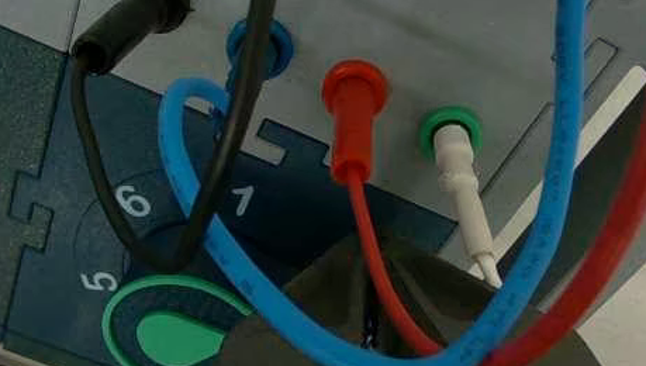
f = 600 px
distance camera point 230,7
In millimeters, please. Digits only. 122
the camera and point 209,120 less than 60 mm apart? no
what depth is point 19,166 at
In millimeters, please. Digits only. 151
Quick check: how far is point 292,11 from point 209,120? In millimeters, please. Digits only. 33
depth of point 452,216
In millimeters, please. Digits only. 146
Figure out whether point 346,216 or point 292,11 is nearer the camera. point 292,11
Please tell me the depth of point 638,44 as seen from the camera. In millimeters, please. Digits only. 118
